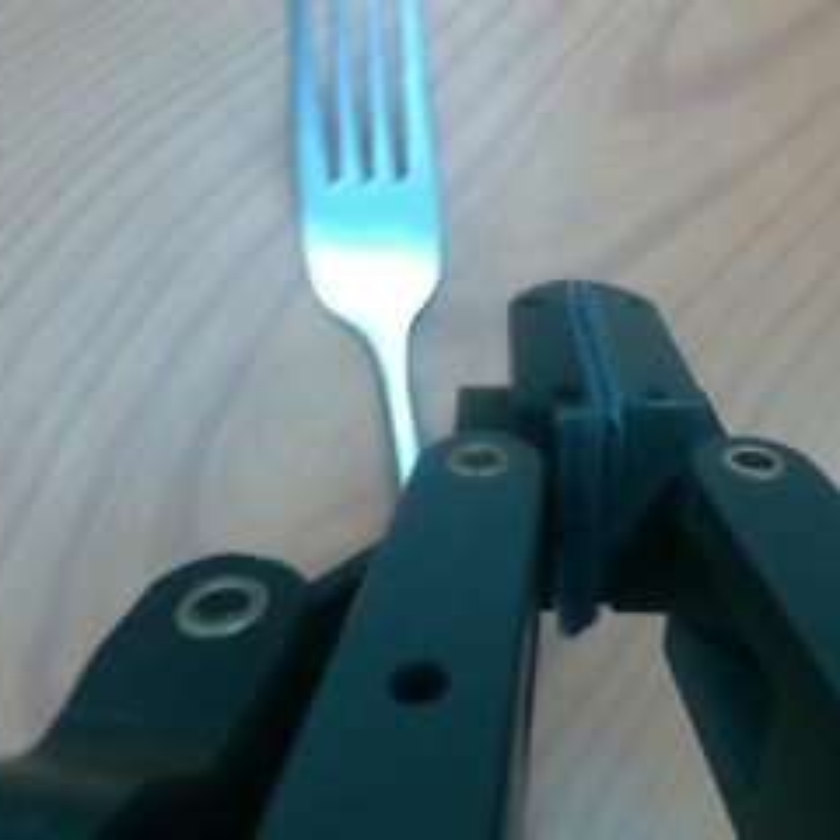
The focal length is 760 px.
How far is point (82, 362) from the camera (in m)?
0.119
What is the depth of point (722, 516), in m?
0.073
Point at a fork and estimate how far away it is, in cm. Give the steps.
Location: (365, 169)
Endpoints: (302, 247), (438, 235)
Span in the image = √((438 − 302)² + (247 − 235)²) = 137 px
Real span ≈ 2.4 cm
Depth = focal length × real span / span in the image = 760 × 2.4 / 137 = 13.3 cm
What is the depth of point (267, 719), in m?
0.056
